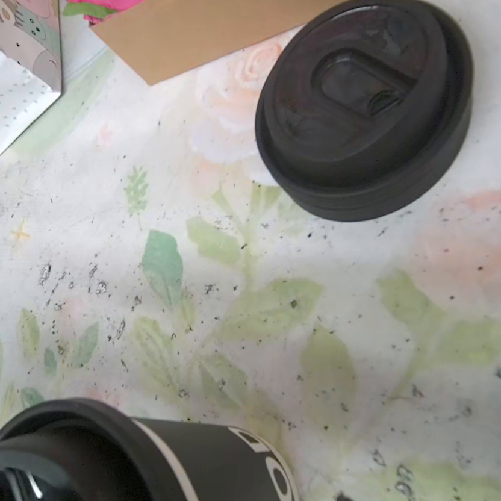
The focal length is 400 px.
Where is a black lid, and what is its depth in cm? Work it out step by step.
Position in the image: (364, 103)
Endpoints: (259, 101), (470, 114)
Apparent size = √((470 − 259)² + (114 − 101)²) = 211 px
True size ≈ 8.4 cm
Distance = focal length × true size / apparent size = 400 × 8.4 / 211 = 15.9 cm
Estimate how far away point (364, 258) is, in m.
0.189
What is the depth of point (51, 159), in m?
0.356
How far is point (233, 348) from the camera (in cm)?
21.9
